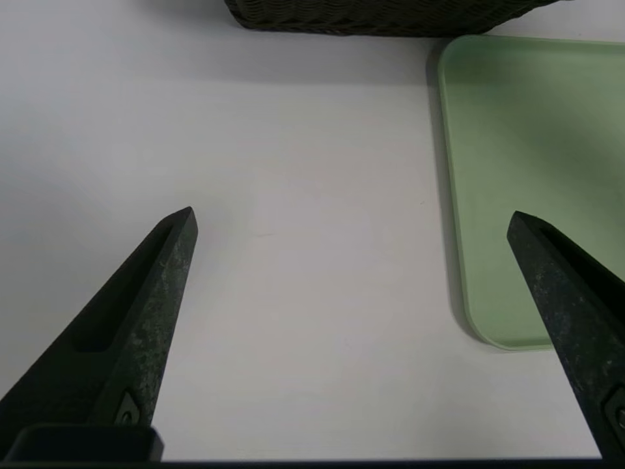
Input: Looking at this photo, what's the depth of the spot at pixel x=354, y=184 in centimeters?
Output: 33.4 centimetres
Input: What's the straight distance from the spot at pixel x=32, y=157 over to the spot at pixel x=438, y=352 in centimeters?
Output: 33.3 centimetres
Input: Give me the depth of the spot at pixel x=159, y=239. Report lengths in centimeters.
Output: 10.7 centimetres
Input: How far is the spot at pixel x=586, y=111 from me, looking through this camera in centimeters?
Output: 37.3 centimetres
